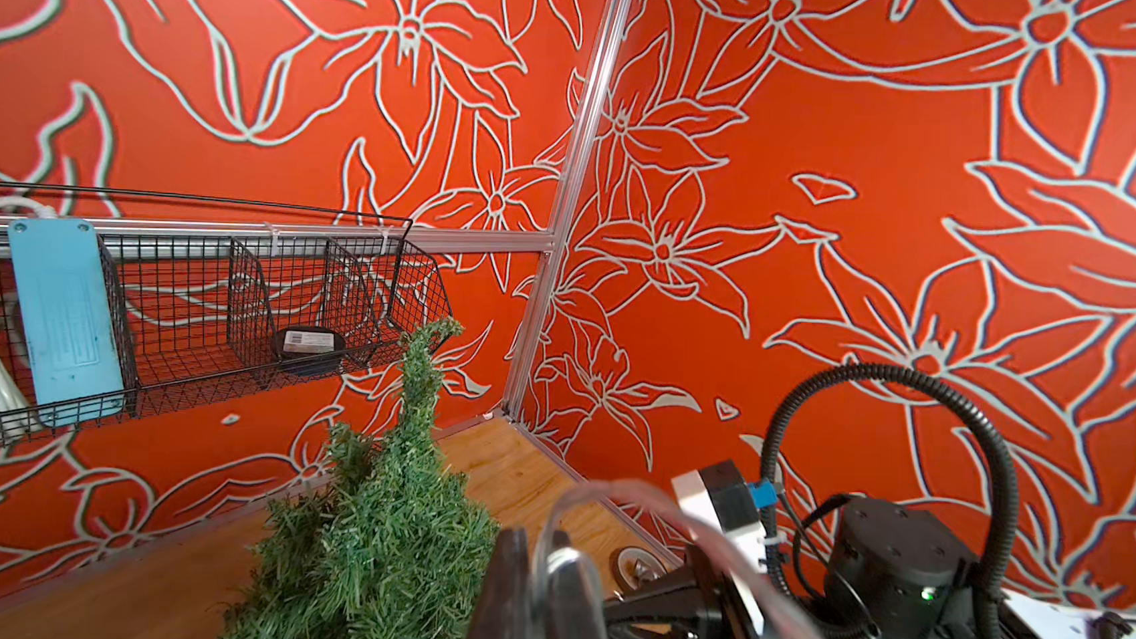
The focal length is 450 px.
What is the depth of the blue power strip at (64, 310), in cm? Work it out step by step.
True span: about 14.1 cm
Edge pixels: (49, 218), (80, 398)
Apparent span = sqrt((80 - 49)^2 + (398 - 218)^2) = 183 px
Distance = focal length * true span / apparent span = 450 * 14.1 / 183 = 34.7 cm
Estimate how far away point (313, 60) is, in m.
0.520
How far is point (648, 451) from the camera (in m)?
0.884
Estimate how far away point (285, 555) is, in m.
0.310
